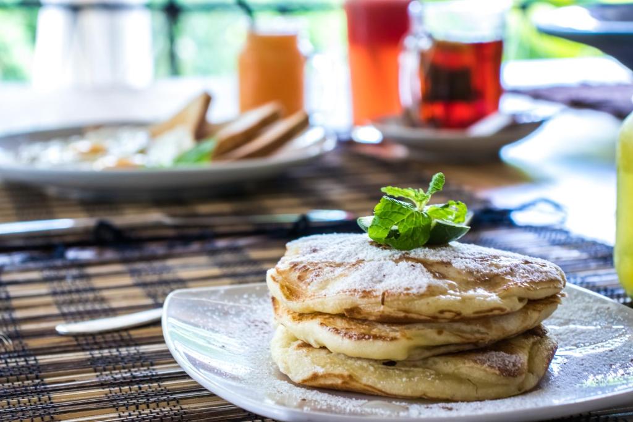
Q1. Say whether the pancake seen at <408, 280> is located less than 20 cm from the camera that shot this.
[A] No [B] Yes
A1. A

Q2. the white ceramic plate seen at <453, 141> vs the mint sprig seen at <415, 217>, which is further away
[A] the white ceramic plate [B] the mint sprig
A2. A

Q3. I'd like the distance from the camera to the spot at pixel <11, 316>.
[A] 132.0 cm [B] 65.0 cm
A3. B

Q4. Could you check if the piece of toast seen at <271, 138> is closer to the camera than 40 cm?
[A] No [B] Yes
A4. A

Q5. Find which of the stack of pancakes seen at <413, 317> and the spot at pixel <71, 257> lies farther from the camera.
[A] the stack of pancakes seen at <413, 317> [B] the spot at pixel <71, 257>
A5. B

Q6. How much larger is the depth of the spot at pixel <50, 342> than that of the spot at pixel <368, 329>?
[A] 14.0 cm [B] 9.5 cm
A6. B

Q7. what's the real distance the piece of toast seen at <271, 138> to the stack of pancakes seen at <413, 317>
[A] 42.9 cm [B] 89.3 cm
A7. A

Q8. Estimate the true distance between the mint sprig seen at <415, 217> and the pancake seen at <408, 280>.
[A] 16.5 cm [B] 10.4 cm [C] 6.6 cm [D] 4.1 cm
A8. D

